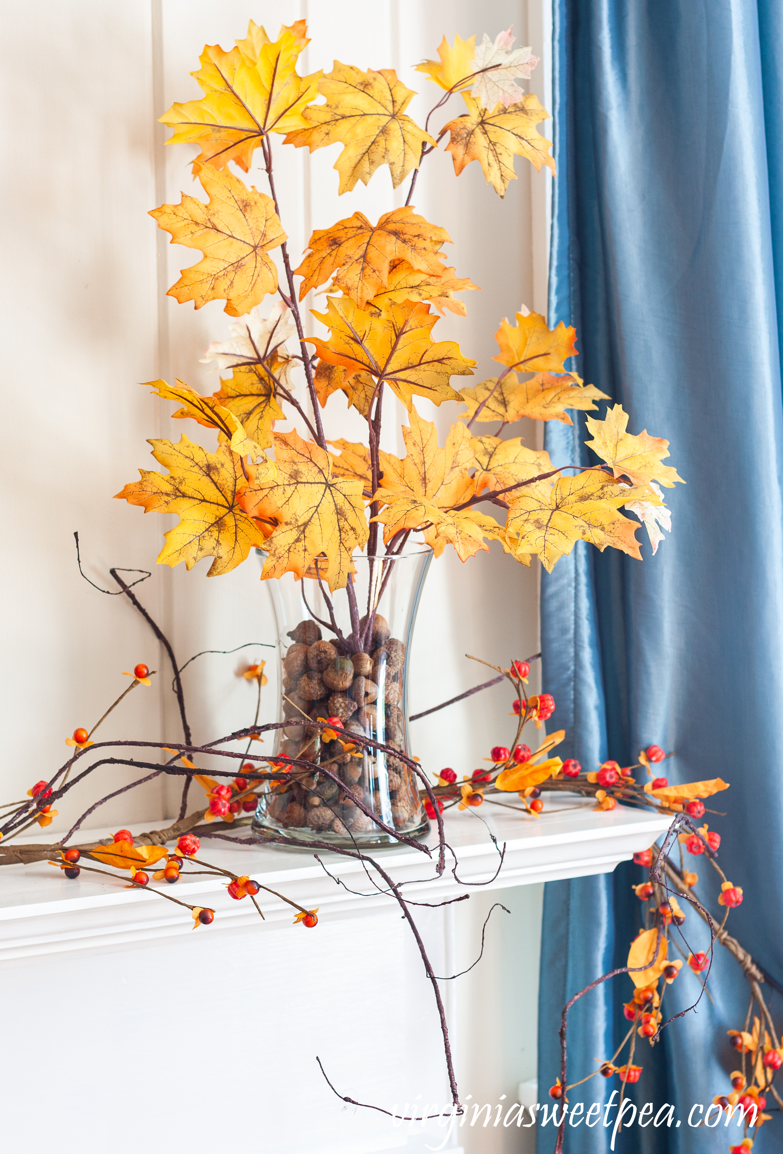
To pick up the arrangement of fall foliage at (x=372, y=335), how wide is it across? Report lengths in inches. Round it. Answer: 16 inches or so.
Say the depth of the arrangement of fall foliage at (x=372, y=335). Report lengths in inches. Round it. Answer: Somewhere near 30 inches.
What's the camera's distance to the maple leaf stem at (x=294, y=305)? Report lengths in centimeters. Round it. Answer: It's about 81 centimeters away.
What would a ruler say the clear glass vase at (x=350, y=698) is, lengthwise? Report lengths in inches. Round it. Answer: It's 8 inches long.
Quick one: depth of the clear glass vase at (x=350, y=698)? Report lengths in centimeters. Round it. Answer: 78 centimeters, roughly.
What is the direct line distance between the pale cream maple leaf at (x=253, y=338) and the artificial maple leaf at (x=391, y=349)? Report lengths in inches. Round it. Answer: Around 5 inches.
